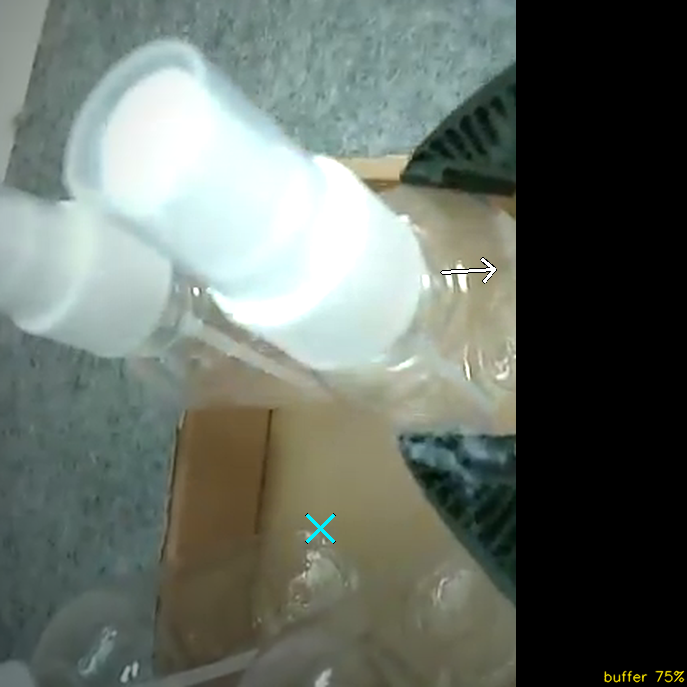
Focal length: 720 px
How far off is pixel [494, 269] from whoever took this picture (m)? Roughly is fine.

~0.12 meters.

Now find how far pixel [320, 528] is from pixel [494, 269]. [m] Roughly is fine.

~0.12 meters.

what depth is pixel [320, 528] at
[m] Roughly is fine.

~0.22 meters.

